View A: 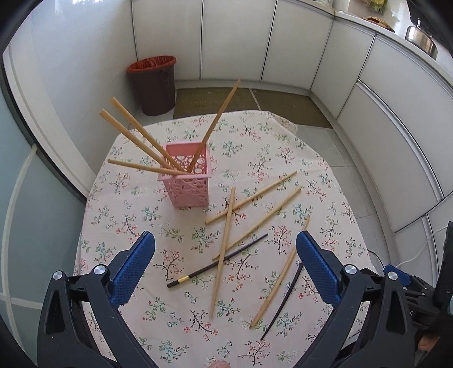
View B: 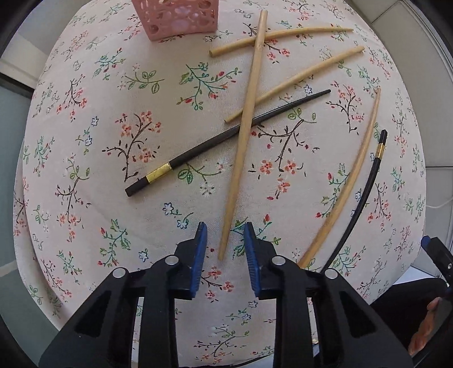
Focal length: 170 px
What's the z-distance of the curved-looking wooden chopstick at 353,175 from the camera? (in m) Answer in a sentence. Measured from the camera, the curved-looking wooden chopstick at 353,175 is 0.129 m away.
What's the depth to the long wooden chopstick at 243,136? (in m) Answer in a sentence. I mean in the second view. The long wooden chopstick at 243,136 is at a depth of 0.117 m.
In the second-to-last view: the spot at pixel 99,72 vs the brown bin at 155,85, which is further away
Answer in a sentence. Between the spot at pixel 99,72 and the brown bin at 155,85, the one lying at greater depth is the brown bin at 155,85.
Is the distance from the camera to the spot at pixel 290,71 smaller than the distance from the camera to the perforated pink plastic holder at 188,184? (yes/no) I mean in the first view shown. no
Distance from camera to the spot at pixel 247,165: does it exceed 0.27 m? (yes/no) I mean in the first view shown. yes
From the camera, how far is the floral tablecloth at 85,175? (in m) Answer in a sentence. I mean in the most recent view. Relative to the camera, the floral tablecloth at 85,175 sits at a depth of 0.117 m.
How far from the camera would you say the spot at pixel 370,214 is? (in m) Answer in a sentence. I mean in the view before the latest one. In camera coordinates, the spot at pixel 370,214 has a depth of 0.643 m.
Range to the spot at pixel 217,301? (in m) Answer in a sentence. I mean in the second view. The spot at pixel 217,301 lies at roughly 0.130 m from the camera.
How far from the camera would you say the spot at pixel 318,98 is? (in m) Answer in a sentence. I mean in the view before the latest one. In camera coordinates, the spot at pixel 318,98 has a depth of 1.005 m.
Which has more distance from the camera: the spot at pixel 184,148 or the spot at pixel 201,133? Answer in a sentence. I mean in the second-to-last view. Depth comparison of the spot at pixel 201,133 and the spot at pixel 184,148: the farther is the spot at pixel 201,133.
